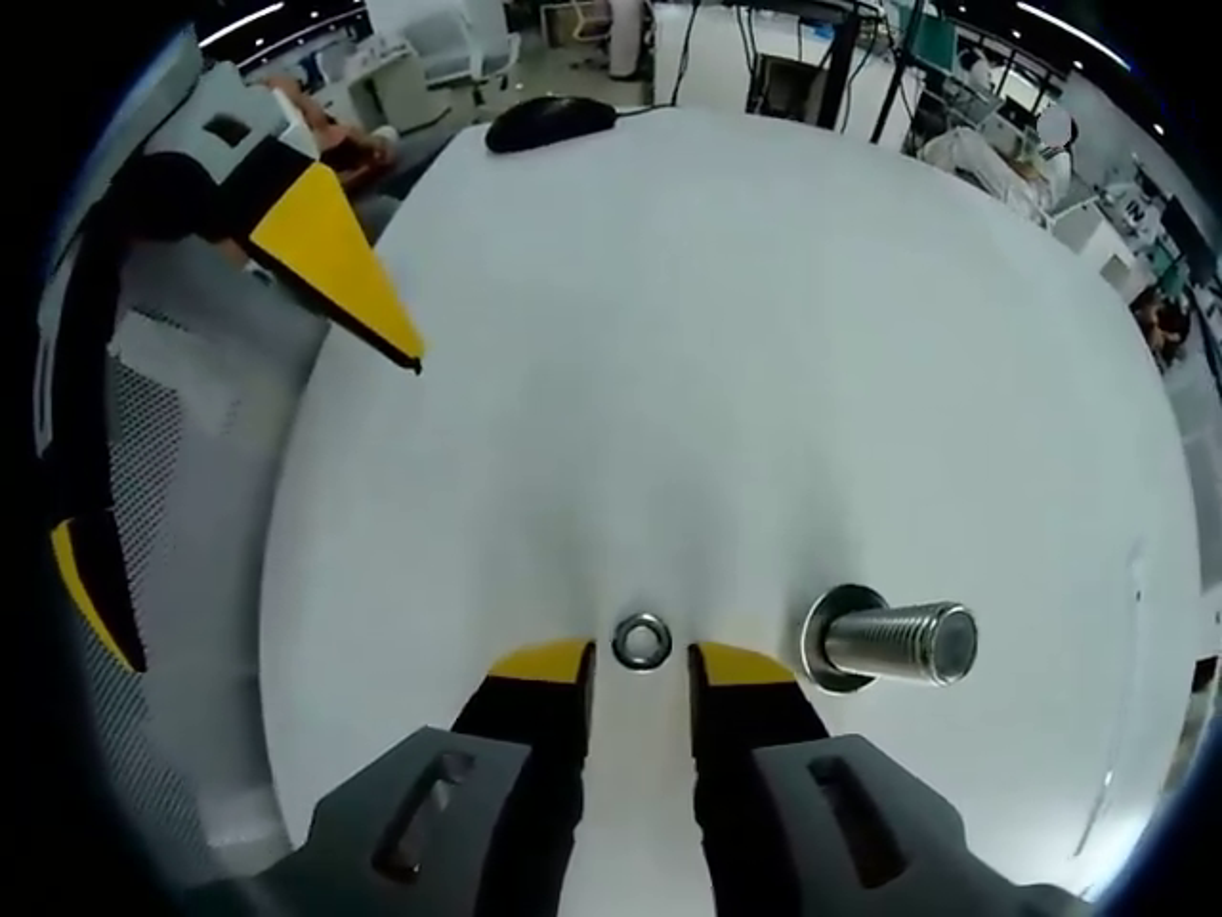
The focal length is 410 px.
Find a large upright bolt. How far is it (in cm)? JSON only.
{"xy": [898, 642], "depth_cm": 6.9}
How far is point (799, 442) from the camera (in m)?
0.145
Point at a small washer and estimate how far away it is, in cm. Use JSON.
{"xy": [642, 642], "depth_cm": 12.2}
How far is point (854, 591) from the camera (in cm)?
10.8
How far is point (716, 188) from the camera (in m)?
0.208
